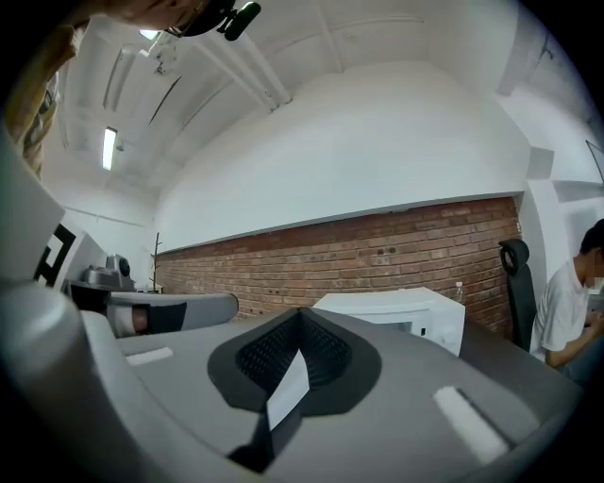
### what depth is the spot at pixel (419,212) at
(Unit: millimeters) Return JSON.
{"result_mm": 701}

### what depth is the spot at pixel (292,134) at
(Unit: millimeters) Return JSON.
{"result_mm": 1037}

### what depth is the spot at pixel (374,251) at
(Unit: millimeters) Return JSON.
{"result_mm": 787}

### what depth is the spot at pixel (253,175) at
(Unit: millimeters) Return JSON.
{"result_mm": 1133}

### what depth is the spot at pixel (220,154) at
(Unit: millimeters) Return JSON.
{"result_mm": 1500}

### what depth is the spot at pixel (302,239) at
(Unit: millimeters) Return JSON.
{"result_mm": 997}

